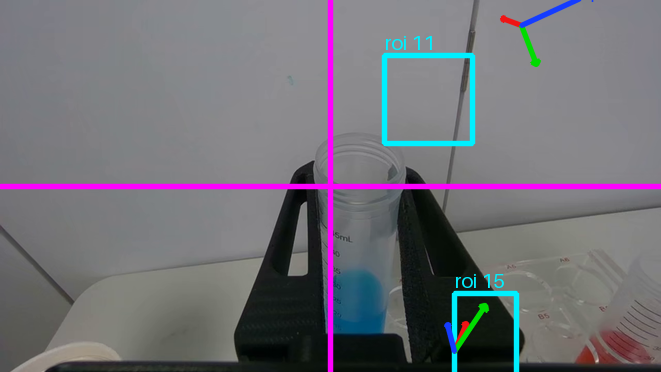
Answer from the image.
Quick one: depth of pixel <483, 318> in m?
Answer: 0.066
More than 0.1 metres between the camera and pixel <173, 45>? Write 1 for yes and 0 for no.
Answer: 1
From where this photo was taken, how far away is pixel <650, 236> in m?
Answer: 0.332
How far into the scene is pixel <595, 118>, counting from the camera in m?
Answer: 0.292
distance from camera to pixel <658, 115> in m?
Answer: 0.295
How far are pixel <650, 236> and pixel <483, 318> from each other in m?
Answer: 0.397
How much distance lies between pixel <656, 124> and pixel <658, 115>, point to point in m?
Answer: 0.010
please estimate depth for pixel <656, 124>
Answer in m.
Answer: 0.302
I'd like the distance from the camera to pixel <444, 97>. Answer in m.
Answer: 0.266
